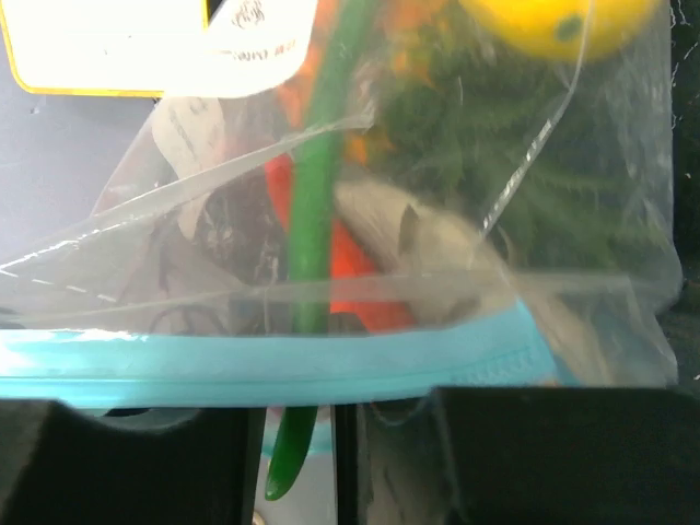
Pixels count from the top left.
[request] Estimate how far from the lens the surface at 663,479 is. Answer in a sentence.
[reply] The image puts the surface at 663,479 at a depth of 0.032 metres.
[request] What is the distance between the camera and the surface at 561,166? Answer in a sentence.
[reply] The surface at 561,166 lies at roughly 0.210 metres from the camera.
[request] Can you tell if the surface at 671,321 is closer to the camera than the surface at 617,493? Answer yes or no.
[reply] no
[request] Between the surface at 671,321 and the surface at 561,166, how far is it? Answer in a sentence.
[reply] The surface at 561,166 and the surface at 671,321 sit about 0.086 metres from each other.
